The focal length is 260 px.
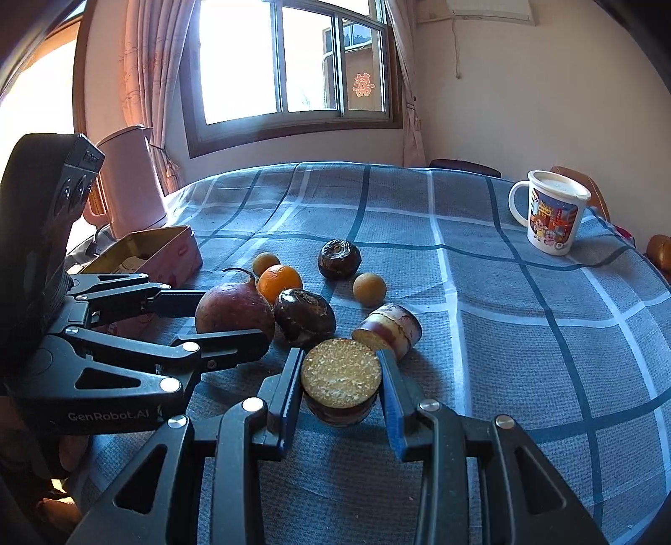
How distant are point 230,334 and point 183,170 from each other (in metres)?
1.233

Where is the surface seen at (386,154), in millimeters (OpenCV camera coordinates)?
(416, -1162, 1996)

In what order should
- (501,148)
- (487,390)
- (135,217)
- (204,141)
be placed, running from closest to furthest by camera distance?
(487,390) → (135,217) → (204,141) → (501,148)

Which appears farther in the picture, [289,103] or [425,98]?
[425,98]

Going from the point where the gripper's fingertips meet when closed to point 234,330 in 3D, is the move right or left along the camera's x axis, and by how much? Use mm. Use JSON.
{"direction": "left", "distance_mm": 55}

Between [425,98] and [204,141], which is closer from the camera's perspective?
[204,141]

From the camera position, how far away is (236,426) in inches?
2.60

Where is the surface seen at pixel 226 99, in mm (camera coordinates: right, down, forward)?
(-604, -1023, 1011)

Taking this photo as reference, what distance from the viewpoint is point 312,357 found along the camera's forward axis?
0.109 metres

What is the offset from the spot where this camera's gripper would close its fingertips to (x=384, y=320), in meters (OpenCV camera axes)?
(0.025, -0.018, 0.017)

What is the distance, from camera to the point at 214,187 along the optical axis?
1.479 feet

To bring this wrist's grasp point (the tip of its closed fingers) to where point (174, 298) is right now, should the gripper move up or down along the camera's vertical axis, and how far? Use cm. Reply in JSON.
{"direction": "up", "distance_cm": 3.0}

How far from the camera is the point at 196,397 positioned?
138 millimetres

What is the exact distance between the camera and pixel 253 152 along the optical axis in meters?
1.203

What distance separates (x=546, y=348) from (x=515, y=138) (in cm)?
235.9

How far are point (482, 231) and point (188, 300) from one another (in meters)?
0.351

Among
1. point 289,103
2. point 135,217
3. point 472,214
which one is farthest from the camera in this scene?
point 289,103

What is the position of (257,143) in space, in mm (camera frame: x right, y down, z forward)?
(-442, -790, 1193)

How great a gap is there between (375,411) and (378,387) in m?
0.040

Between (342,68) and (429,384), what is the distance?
6.666ft

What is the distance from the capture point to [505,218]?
32.4 centimetres

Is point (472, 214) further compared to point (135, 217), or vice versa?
point (135, 217)

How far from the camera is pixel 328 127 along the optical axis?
1478 millimetres

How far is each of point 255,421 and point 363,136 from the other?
6.808ft

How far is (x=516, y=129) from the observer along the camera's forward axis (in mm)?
1479

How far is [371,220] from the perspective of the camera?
0.342 meters

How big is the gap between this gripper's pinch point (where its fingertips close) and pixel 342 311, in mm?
74
